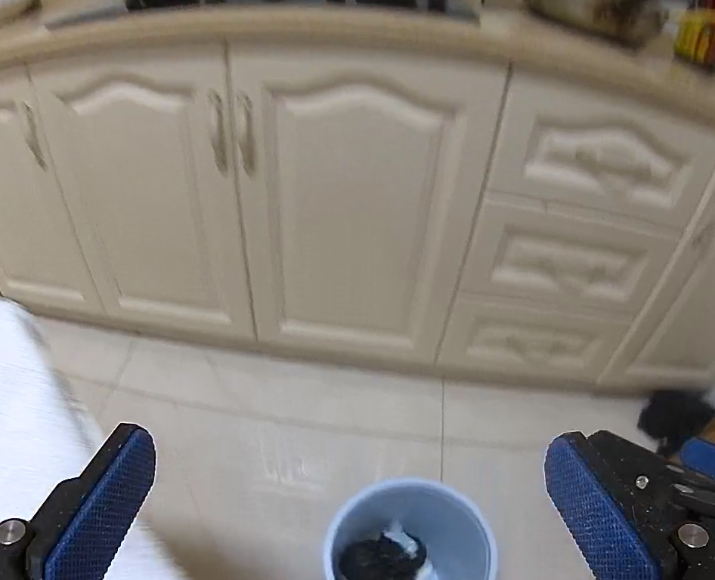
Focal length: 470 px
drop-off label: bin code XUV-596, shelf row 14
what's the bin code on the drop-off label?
XUV-596
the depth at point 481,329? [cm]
I'd estimate 86.8 centimeters.
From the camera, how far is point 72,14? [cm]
It's about 72.9 centimeters away.
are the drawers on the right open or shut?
they're all shut
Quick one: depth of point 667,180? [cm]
60.4 centimeters or so.
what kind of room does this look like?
it looks like a kitchen with a tiled floor.
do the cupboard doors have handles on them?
yes, they do
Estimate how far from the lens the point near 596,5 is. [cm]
The camera is 63.3 centimeters from the point near 596,5.
